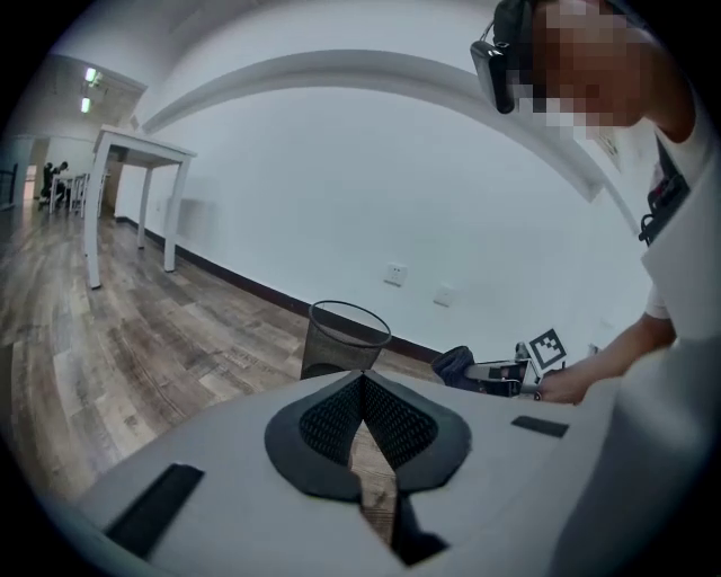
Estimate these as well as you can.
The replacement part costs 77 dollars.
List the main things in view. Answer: Gripper jaws, mesh wastebasket, white tables, person, square marker, wall outlets
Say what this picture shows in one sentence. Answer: A gripper with dark textured jaws is in front of a mesh wastebasket by a white wall, while a person on the right reaches toward a device with a square marker.
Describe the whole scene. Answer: A wide-angle view shows a room with white walls and a wood-look floor, with a tall white table on the left and a dark mesh wastebasket near the wall. A person wearing a head-mounted device leans in from the right, with a hand by a device that carries a black-and-white square marker. The dark jaws of a gripper are in the foreground, and more tables and a figure are visible in the far background.
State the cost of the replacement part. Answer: 77 dollars
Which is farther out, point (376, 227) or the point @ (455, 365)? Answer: point (376, 227)
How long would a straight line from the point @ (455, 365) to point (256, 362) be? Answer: 0.623 m
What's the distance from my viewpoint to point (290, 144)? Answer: 0.727 m
